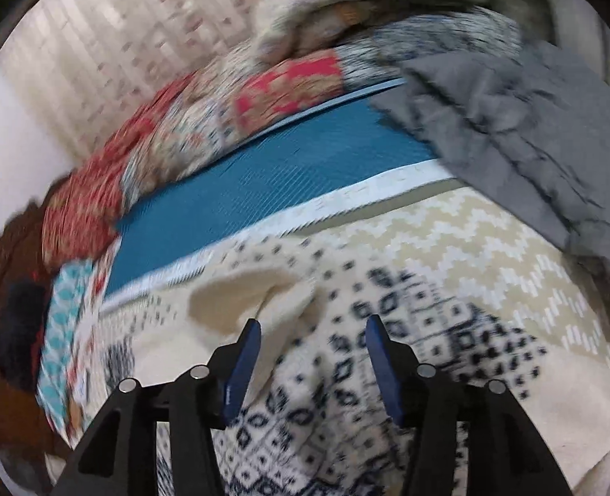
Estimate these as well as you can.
> I need to know if the blue mat at x=269, y=178 is closer than 0.5 m to the camera.
yes
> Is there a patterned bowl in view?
no
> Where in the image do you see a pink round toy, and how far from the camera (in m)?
I'd need a view that shows the pink round toy, and this one doesn't.
> Between the spot at x=324, y=78 and the spot at x=170, y=332, which is nearer the lens?
the spot at x=170, y=332
